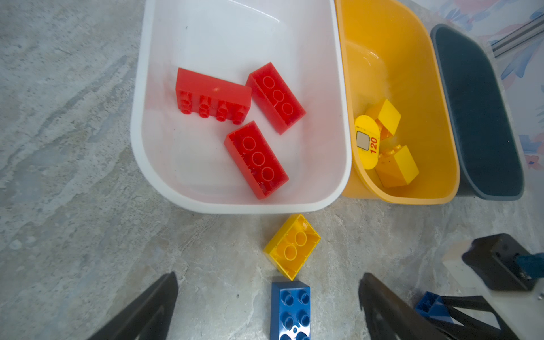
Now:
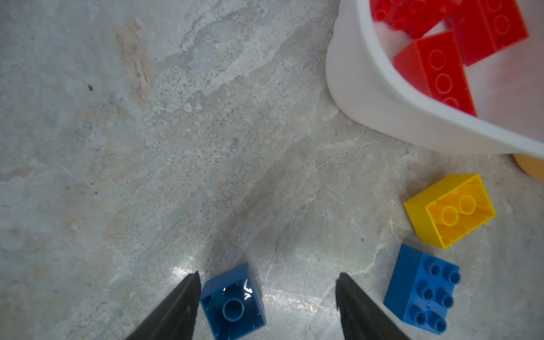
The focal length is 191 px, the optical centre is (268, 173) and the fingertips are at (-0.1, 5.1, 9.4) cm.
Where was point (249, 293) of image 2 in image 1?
out of view
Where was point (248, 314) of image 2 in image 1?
out of view
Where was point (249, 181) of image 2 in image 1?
[109, 292]
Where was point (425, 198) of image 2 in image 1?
[271, 245]
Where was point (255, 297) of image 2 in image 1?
out of view
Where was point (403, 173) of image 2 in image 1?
[259, 225]
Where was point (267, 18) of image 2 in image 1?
[101, 134]
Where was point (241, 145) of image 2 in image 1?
[93, 259]
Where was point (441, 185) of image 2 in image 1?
[283, 228]
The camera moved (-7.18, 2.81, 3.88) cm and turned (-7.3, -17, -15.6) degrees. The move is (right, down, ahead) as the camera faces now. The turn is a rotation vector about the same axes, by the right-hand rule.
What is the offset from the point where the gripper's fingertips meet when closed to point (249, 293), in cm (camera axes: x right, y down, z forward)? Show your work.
In image 1: out of view, so can't triangulate
Depth ≈ 12.0 cm
Right of the camera ≈ -1.2 cm
Down from the camera ≈ 7.0 cm
From the fingertips = (right, down, depth) - fingertips = (-1.2, 7.0, 12.0) - (-0.1, 5.1, 9.4) = (-1.1, 1.9, 2.6) cm
If I closed now, would that point be between the fingertips? no
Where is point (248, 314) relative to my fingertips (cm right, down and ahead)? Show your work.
In image 1: out of view, so can't triangulate
Depth ≈ 12.0 cm
Right of the camera ≈ -1.3 cm
Down from the camera ≈ 8.3 cm
From the fingertips = (right, down, depth) - fingertips = (-1.3, 8.3, 12.0) - (-0.1, 5.1, 9.4) = (-1.2, 3.2, 2.6) cm
If I closed now, would that point be between the fingertips? no
